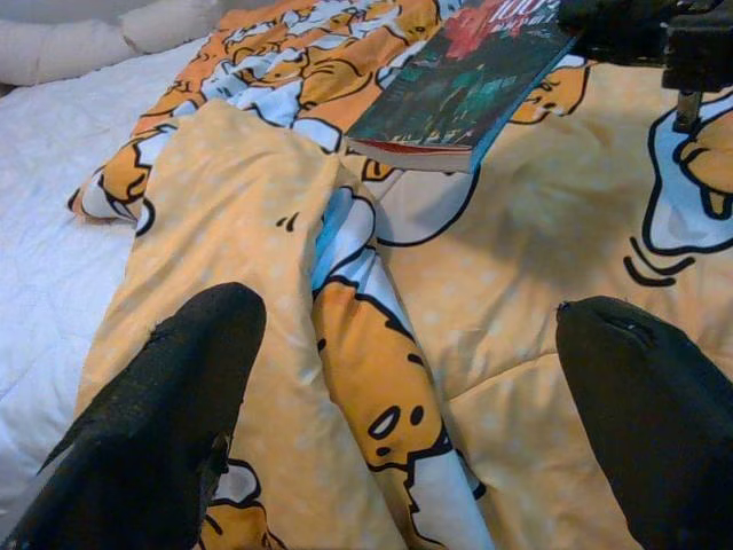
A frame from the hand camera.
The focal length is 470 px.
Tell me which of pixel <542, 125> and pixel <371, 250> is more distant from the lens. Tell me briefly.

Between pixel <542, 125> and pixel <371, 250>, the more distant from the lens is pixel <542, 125>.

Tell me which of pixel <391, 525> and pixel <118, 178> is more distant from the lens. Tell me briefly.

Between pixel <391, 525> and pixel <118, 178>, the more distant from the lens is pixel <118, 178>.

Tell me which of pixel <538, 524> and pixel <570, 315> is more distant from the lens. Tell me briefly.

Between pixel <538, 524> and pixel <570, 315>, the more distant from the lens is pixel <538, 524>.

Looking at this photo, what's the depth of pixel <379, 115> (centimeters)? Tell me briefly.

From the viewpoint of this photo, pixel <379, 115> is 34.8 cm away.

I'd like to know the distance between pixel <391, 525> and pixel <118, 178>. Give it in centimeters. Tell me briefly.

The straight-line distance between pixel <391, 525> and pixel <118, 178> is 43.4 cm.

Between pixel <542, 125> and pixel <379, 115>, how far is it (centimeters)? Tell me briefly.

The estimated distance from pixel <542, 125> to pixel <379, 115> is 20.1 cm.

